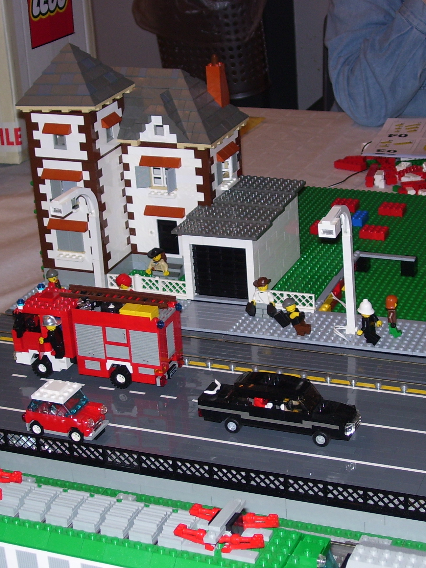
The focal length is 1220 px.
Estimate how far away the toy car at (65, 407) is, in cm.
109.1
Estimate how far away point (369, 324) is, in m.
1.182
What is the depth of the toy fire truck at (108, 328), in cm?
117.5
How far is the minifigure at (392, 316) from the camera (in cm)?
120.0
